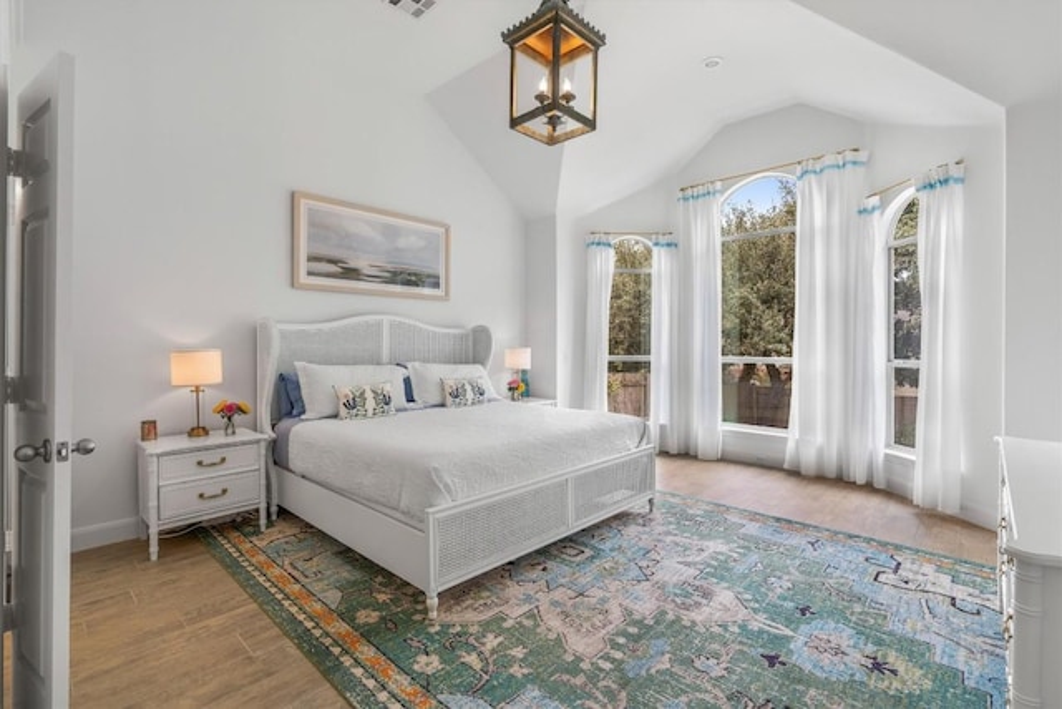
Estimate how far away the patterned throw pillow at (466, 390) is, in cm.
414.5
